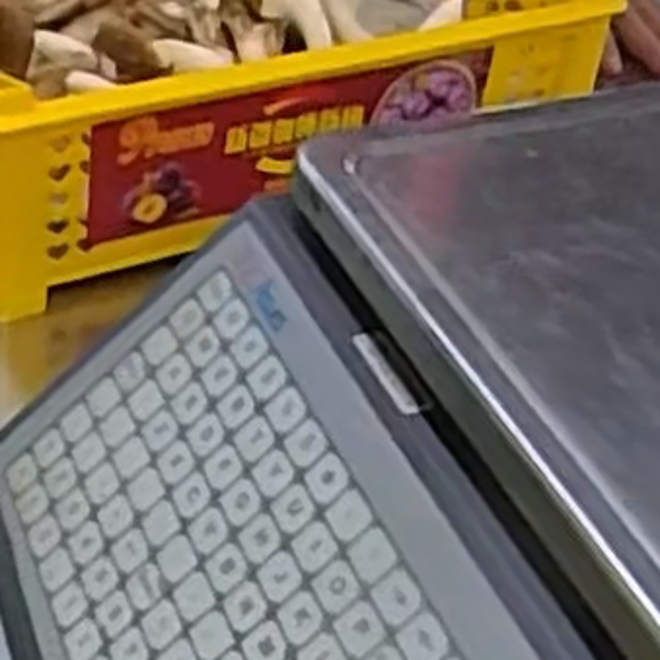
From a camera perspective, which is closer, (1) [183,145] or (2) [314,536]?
(2) [314,536]

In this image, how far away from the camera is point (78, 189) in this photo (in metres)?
0.617

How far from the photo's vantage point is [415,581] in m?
0.385

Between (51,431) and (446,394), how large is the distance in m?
0.159

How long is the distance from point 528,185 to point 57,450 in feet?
0.620

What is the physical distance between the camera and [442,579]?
15.00 inches

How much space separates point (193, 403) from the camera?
0.458 meters

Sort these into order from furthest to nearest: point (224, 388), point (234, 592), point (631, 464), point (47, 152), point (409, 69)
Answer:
point (409, 69), point (47, 152), point (224, 388), point (234, 592), point (631, 464)

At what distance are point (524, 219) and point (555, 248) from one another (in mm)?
19

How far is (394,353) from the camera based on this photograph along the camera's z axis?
424mm

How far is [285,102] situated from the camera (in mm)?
648

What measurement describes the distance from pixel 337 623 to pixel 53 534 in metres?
0.125

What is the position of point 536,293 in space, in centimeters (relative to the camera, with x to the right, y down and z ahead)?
(6.2, -1.1, 42.1)

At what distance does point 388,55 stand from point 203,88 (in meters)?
0.099

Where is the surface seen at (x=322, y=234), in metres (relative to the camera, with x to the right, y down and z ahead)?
(-0.003, -0.032, 0.453)

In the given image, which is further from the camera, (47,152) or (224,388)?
(47,152)

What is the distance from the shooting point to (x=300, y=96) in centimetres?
65.0

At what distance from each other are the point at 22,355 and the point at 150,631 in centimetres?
28.6

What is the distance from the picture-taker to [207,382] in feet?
1.506

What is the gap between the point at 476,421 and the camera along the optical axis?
15.45 inches

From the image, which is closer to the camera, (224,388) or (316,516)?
(316,516)

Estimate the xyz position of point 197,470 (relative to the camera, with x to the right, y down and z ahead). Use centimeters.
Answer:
(-4.3, 4.5, 44.4)

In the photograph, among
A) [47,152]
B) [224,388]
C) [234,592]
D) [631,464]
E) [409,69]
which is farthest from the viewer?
[409,69]
